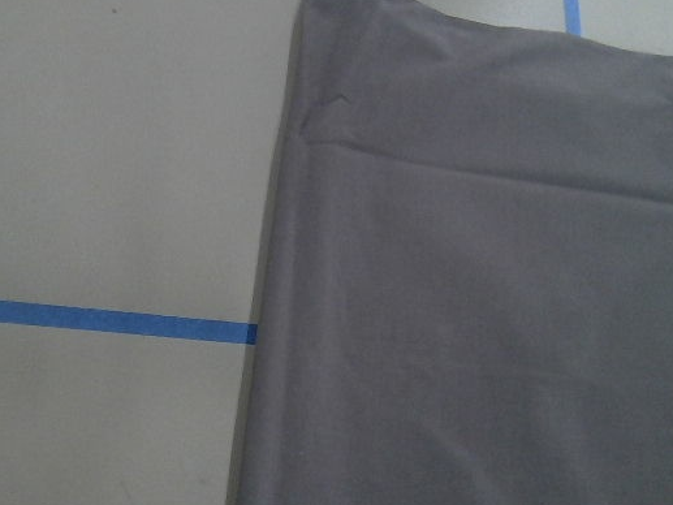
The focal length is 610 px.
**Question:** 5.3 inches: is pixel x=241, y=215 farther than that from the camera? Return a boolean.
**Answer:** true

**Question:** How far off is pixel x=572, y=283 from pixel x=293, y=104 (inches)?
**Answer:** approximately 7.0 inches

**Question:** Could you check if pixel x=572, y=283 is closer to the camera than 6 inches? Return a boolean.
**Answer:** false

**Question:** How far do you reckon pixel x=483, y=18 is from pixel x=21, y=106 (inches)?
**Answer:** approximately 10.5 inches

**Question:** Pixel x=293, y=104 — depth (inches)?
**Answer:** approximately 13.0 inches

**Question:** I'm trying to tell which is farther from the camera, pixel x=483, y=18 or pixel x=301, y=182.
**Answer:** pixel x=483, y=18

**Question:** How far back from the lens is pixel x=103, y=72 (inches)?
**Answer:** approximately 12.3 inches

